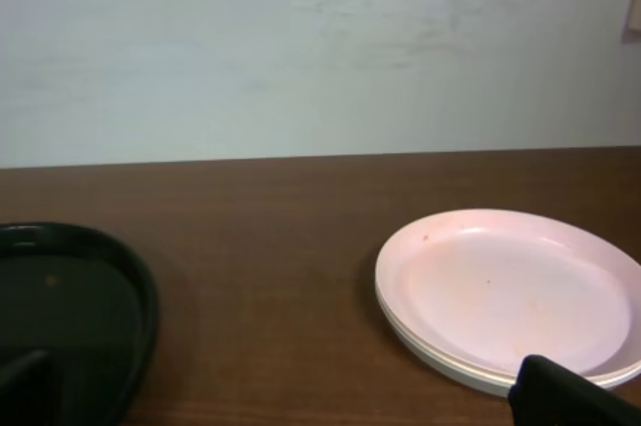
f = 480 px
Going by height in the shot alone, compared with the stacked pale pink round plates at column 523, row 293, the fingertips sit lower.
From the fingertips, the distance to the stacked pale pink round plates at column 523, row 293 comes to 31.3 centimetres.
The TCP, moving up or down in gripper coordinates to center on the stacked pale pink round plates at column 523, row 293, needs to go 13.5 centimetres down.
